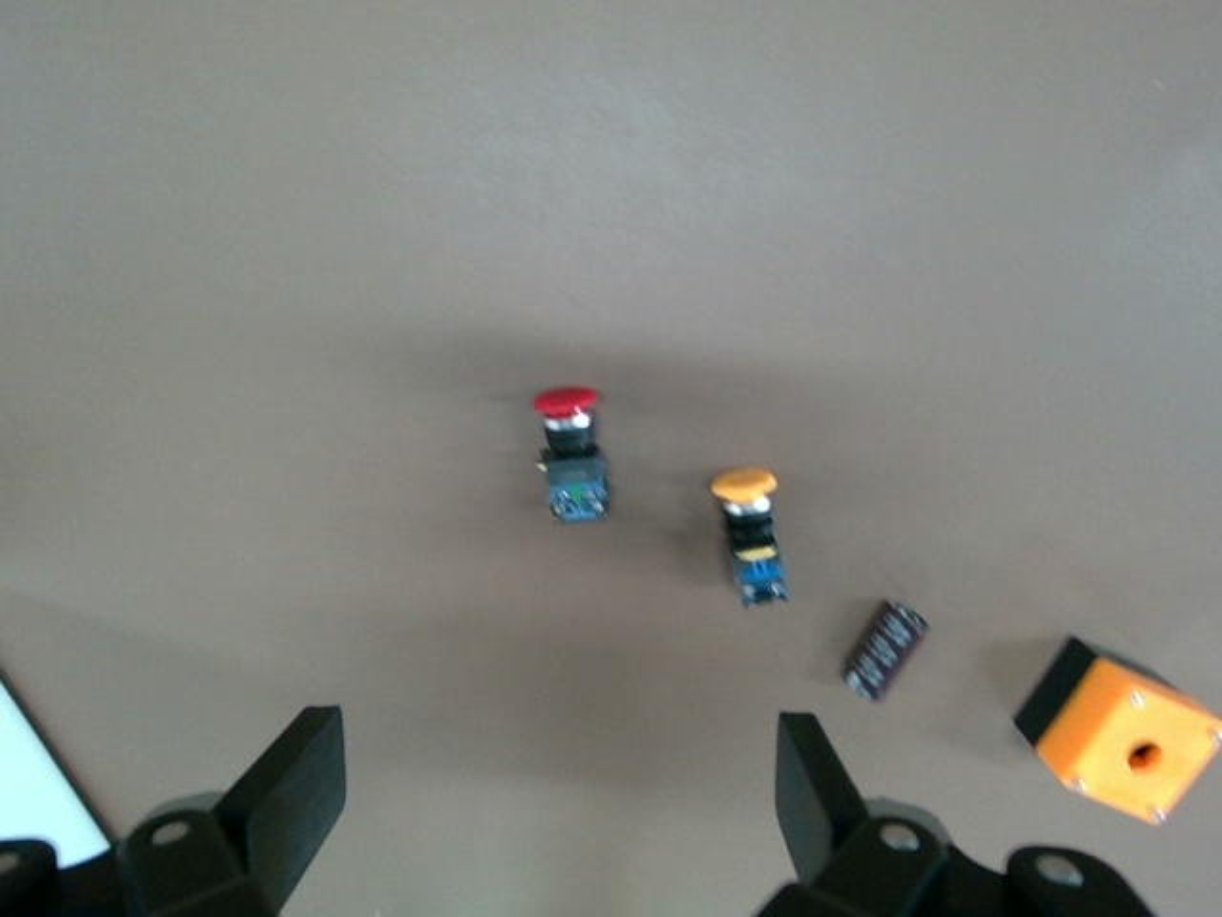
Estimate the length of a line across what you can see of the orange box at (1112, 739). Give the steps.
True span ≈ 8.8 cm
Edge pixels: (1078, 792), (1154, 675)
Apparent span = √((1154 - 1078)² + (792 - 675)²) = 140 px
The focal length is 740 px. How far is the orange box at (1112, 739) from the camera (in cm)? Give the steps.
Depth = focal length · true span / apparent span = 740 · 8.8 / 140 = 46.5 cm
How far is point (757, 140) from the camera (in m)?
0.411
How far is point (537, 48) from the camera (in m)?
0.400
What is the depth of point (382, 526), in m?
0.479
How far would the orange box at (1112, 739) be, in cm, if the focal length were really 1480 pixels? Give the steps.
Depth = focal length · true span / apparent span = 1480 · 8.8 / 140 = 93.0 cm
